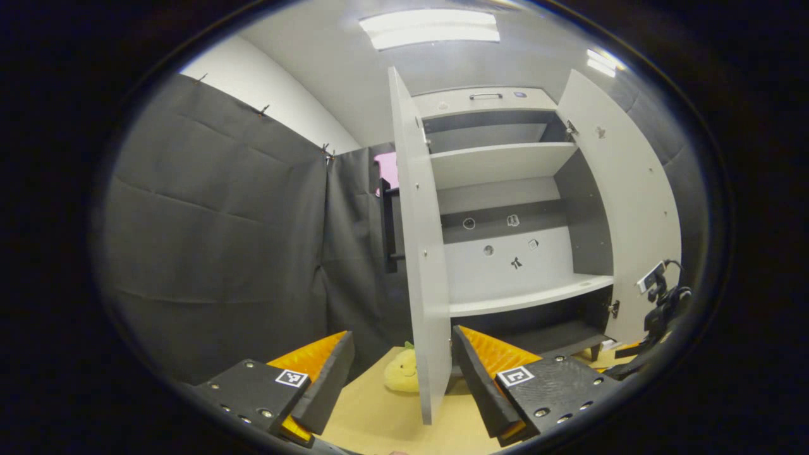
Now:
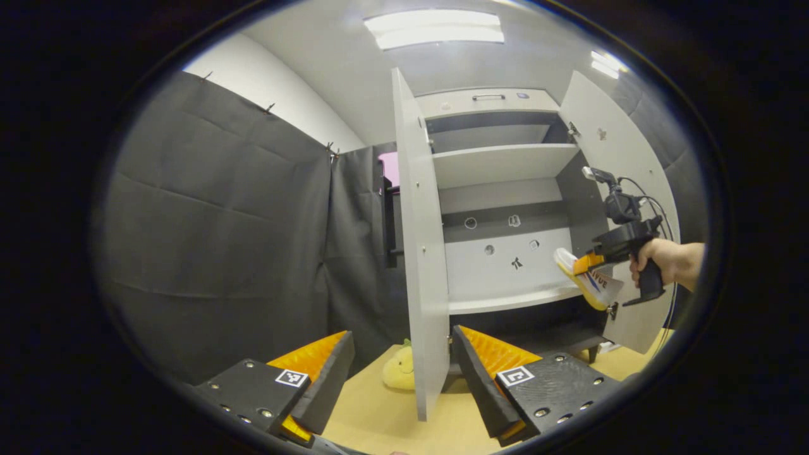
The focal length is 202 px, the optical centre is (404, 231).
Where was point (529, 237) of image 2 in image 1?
[528, 236]
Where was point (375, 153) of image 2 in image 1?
[371, 154]
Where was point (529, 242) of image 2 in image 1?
[529, 241]
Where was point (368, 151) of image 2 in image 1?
[364, 152]
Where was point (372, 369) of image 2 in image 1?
[373, 372]
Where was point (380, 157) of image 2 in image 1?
[376, 158]
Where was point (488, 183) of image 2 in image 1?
[486, 183]
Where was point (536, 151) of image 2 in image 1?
[533, 151]
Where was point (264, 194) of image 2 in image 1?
[260, 197]
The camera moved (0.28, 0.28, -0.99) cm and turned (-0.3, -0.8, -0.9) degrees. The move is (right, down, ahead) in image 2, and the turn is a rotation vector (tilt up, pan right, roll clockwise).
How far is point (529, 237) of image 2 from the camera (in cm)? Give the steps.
Same point in image 1: (528, 236)
Lens distortion: too large to triangulate
Estimated depth ~ 62.8 cm
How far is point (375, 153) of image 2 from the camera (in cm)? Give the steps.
Same point in image 1: (371, 154)
Lens distortion: too large to triangulate
Estimated depth ~ 94.6 cm
